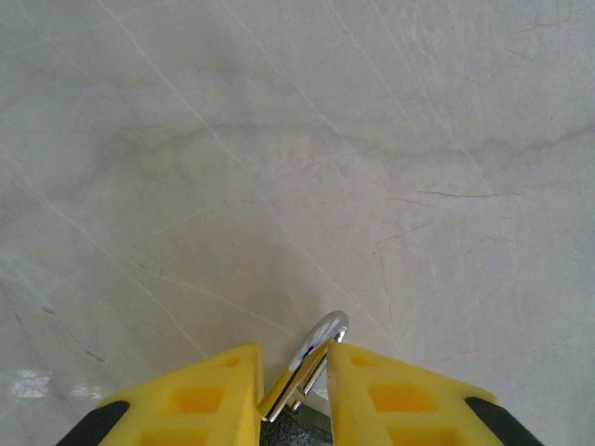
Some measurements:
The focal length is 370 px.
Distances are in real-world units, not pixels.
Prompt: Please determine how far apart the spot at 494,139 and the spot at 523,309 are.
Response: 7 centimetres

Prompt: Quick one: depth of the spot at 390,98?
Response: 10 centimetres

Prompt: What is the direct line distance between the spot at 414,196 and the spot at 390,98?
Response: 3 centimetres

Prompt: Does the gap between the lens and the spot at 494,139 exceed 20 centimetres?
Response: no

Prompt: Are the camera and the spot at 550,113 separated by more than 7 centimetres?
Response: yes

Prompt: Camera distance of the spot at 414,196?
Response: 11 centimetres

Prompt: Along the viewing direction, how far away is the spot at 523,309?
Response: 14 centimetres

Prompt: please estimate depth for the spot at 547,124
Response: 12 centimetres

